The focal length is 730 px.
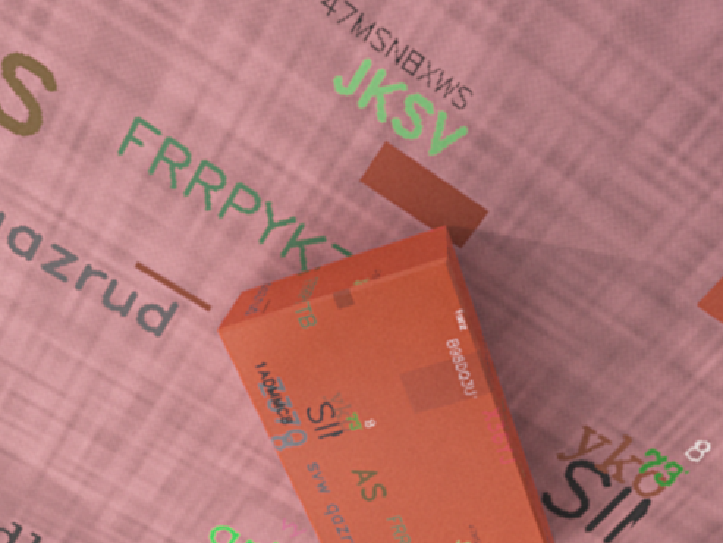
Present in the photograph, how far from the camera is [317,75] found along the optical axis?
0.151m

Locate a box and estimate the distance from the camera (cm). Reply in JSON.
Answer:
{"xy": [399, 441], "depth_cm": 15.4}

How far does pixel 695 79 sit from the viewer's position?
144 millimetres

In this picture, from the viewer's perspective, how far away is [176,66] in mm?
153

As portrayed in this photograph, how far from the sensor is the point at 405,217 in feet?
0.524

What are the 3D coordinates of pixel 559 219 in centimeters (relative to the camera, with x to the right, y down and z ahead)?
(4.3, -1.1, 15.7)

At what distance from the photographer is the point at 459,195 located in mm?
157

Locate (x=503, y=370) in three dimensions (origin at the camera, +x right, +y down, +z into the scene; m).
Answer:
(0.034, 0.024, 0.171)

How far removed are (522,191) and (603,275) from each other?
1.06 inches

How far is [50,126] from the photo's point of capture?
16.0cm

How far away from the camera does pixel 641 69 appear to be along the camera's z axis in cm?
14.5

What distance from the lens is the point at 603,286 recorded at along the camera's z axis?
0.161 m

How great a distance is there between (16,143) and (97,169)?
0.018 m

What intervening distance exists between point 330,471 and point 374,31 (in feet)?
0.305
